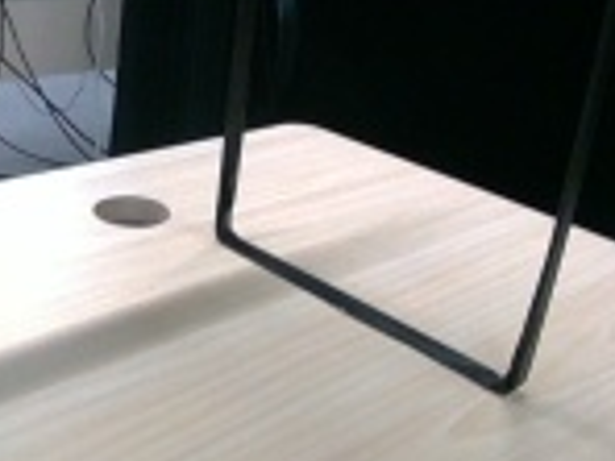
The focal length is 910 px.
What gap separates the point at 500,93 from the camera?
52.13 inches

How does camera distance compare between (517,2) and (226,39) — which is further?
(226,39)

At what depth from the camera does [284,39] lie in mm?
1537

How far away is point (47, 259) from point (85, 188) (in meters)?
0.106

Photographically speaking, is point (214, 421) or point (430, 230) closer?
point (214, 421)

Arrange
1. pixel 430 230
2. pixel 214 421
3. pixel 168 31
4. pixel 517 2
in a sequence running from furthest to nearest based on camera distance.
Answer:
pixel 168 31 → pixel 517 2 → pixel 430 230 → pixel 214 421

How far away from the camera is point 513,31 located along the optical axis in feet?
4.233

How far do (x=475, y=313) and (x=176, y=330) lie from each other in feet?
0.547

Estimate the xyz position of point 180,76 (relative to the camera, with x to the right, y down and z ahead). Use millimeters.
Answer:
(-230, -277, 1598)

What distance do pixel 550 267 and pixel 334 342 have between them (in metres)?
0.111

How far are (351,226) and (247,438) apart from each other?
23.9cm

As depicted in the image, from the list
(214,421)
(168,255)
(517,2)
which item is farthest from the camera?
(517,2)

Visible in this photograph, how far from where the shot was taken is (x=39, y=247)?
0.508 metres

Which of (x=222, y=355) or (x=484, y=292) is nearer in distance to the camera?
(x=222, y=355)

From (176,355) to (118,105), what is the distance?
125.7cm

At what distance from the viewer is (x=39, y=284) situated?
0.469 meters

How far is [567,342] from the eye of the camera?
494mm

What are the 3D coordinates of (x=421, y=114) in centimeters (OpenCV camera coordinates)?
(17.3, -18.2, 142.5)

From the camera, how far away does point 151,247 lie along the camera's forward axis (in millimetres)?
528

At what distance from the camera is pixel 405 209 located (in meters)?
0.633

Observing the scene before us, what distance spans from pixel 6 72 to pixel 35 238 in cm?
137.8

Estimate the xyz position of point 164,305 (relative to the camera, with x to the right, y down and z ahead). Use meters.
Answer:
(-0.076, 0.039, 0.470)

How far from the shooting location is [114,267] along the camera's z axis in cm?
50.0
